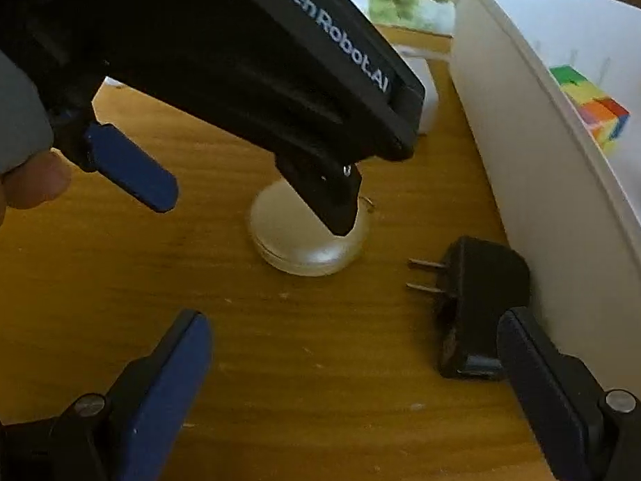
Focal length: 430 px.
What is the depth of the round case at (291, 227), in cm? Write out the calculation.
True span: about 5.2 cm
Edges: (248, 218), (362, 244)
Span in the image = sqrt((362 - 248)^2 + (244 - 218)^2) = 117 px
Distance from the camera = focal length * true span / span in the image = 430 * 5.2 / 117 = 19.1 cm
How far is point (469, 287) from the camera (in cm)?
16.1
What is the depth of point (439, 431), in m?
0.14
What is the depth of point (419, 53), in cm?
34.3
